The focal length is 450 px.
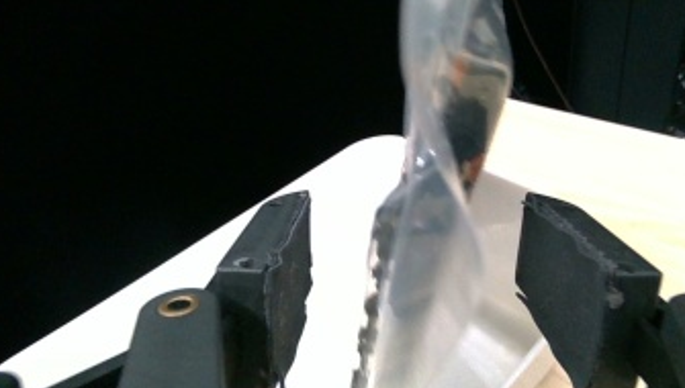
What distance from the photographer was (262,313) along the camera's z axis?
0.073 metres

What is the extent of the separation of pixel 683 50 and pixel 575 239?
49.68 inches

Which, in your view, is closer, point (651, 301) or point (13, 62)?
point (651, 301)

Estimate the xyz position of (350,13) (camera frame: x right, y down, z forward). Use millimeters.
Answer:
(21, -426, 1042)

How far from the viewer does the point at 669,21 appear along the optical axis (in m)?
0.963

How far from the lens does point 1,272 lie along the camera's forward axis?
77.9 cm

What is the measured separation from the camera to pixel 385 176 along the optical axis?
0.276 metres

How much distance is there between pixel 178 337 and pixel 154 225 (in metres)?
0.932

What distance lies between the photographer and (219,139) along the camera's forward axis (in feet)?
3.095

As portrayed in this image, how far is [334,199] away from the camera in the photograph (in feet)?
0.876

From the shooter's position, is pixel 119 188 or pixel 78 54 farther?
pixel 119 188

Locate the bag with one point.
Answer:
[444,152]

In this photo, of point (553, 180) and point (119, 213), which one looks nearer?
point (553, 180)

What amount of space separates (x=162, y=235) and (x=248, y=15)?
48.0 cm

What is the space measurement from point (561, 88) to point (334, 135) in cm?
68.4

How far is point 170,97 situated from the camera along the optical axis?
33.47 inches

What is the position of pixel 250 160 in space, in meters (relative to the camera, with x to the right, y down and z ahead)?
(-0.203, -0.075, 1.008)

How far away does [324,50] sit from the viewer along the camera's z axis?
1.028 meters
